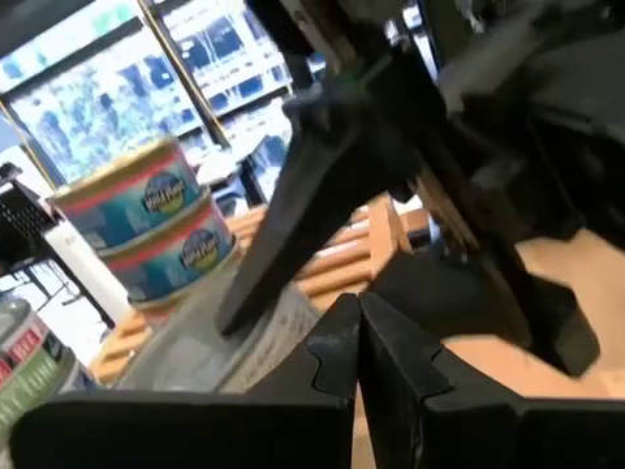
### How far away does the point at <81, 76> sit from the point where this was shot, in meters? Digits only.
3.154

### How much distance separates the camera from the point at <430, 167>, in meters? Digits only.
0.130

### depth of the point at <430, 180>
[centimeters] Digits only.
13.5

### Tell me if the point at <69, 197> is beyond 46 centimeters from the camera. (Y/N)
N

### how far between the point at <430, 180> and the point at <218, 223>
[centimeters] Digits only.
18.2

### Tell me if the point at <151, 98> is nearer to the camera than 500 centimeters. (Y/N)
Y

